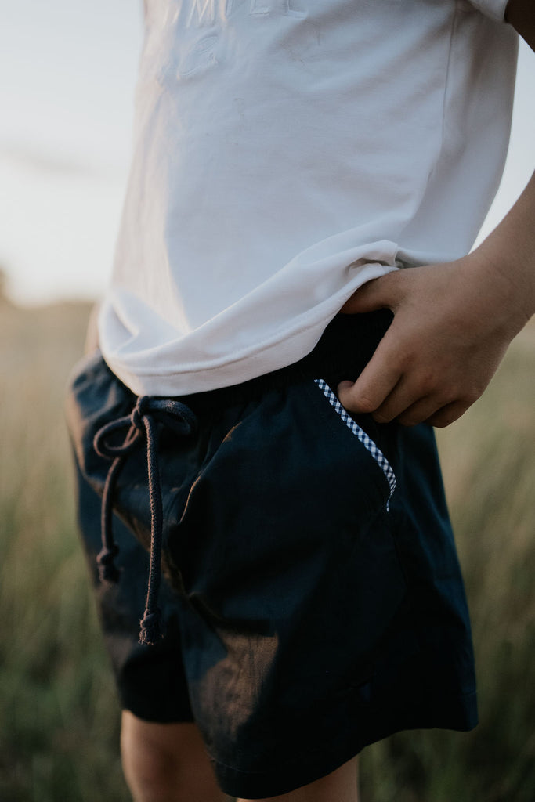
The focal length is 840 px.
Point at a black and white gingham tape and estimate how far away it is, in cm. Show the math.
Location: (359, 435)
Opposite edges: (318, 378), (395, 489)
Span in the image = √((395 - 318)² + (489 - 378)²) = 135 px
Physical span ≈ 7.5 cm
Distance from the camera = focal length · physical span / span in the image = 840 · 7.5 / 135 = 46.7 cm
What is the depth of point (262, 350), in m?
0.467
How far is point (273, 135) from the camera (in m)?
0.476
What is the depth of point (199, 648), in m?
0.523
